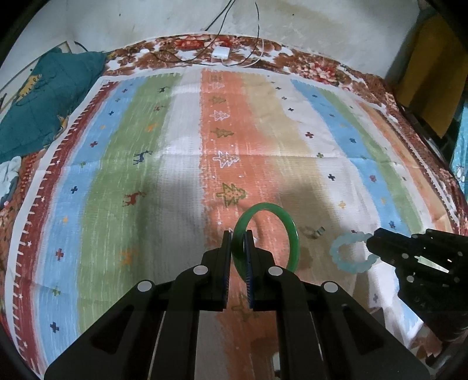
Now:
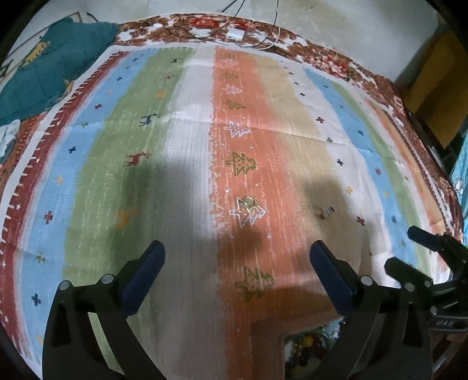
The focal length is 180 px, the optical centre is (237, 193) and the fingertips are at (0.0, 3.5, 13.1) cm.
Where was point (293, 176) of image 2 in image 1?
[283, 200]
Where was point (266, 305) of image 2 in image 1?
[262, 324]
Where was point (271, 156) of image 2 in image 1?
[260, 183]
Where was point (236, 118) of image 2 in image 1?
[224, 147]
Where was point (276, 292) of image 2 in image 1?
[271, 312]
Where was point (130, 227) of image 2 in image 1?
[134, 264]
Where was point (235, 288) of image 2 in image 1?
[232, 312]
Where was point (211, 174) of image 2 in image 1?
[204, 208]
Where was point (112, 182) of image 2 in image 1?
[114, 222]
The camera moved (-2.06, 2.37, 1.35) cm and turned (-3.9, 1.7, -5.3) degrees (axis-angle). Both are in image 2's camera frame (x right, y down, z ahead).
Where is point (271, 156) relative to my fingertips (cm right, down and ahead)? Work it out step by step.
Same point in image 1: (260, 183)
Lens distortion: small
Without the rotation = (260, 183) rotated by (3.9, -1.7, 5.3) degrees = (256, 173)
Parallax in y = 173 − 156 = 17 px
Pixels from centre = 173 − 193 = -20 px
Depth = (focal length × move down − pixels from centre × move ahead) / parallax = (180 × 2.37 − (-20) × 1.35) / 17 = (426.6 − (-27)) / 17 = 453.6 / 17 = 26.7 cm
Right of the camera = (x − centre x) × depth / focal length = (271 − 237) × 26.7 / 180 = 5.0 cm
Down from the camera = (y − centre y) × depth / focal length = (156 − 193) × 26.7 / 180 = -5.5 cm
From the fingertips = (right, down, depth) − fingertips = (5.0, -5.5, 26.7) − (0.0, 3.5, 13.1) = (5.0, -9.0, 13.6) cm
Between the fingers? no
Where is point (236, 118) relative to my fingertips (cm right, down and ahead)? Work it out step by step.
Same point in image 1: (224, 147)
Lens distortion: too large to triangulate
Depth by eye ≈ 28.7 cm
Right of the camera ≈ -0.2 cm
Down from the camera ≈ -12.6 cm
From the fingertips = (right, down, depth) − fingertips = (-0.2, -12.6, 28.7) − (0.0, 3.5, 13.1) = (-0.2, -16.1, 15.6) cm
Between the fingers? no
